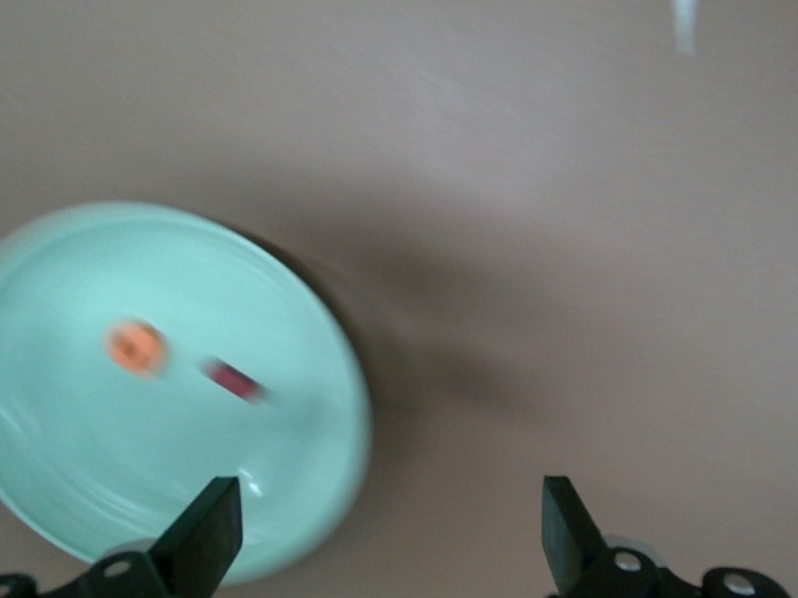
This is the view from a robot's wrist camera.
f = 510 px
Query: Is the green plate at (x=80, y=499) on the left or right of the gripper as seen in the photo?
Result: Left
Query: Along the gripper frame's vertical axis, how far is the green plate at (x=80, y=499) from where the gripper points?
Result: Down: 59 millimeters
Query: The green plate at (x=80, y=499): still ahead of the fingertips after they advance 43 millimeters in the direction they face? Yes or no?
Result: Yes
